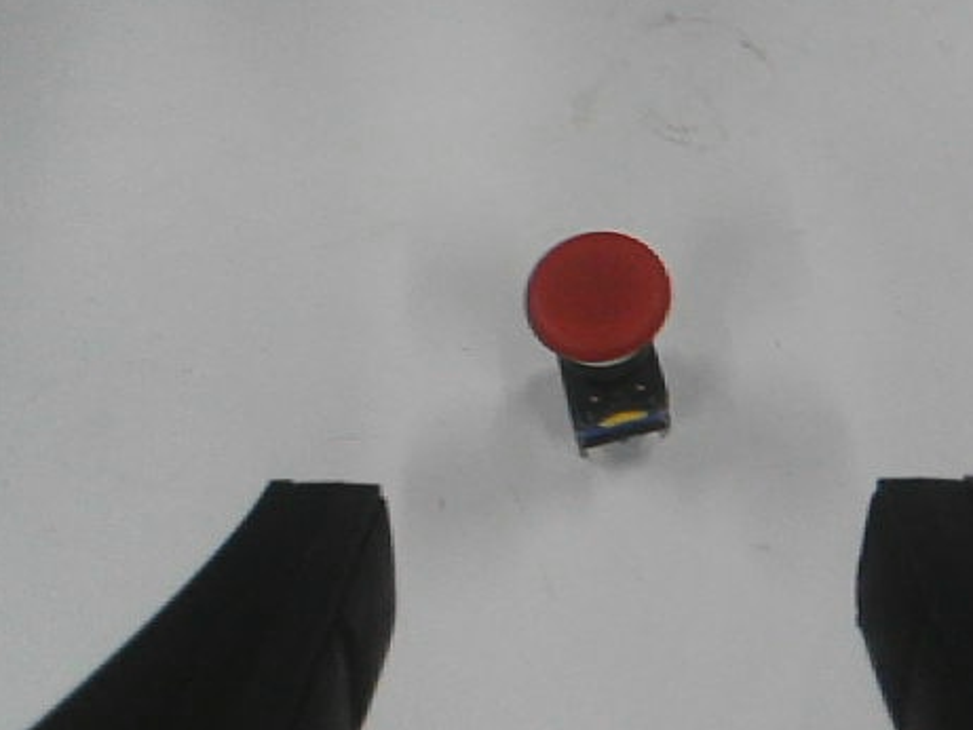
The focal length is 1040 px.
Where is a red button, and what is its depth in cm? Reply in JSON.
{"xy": [600, 294], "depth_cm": 27.1}
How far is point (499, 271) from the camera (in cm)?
36.3
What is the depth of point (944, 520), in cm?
10.5
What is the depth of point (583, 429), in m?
0.296
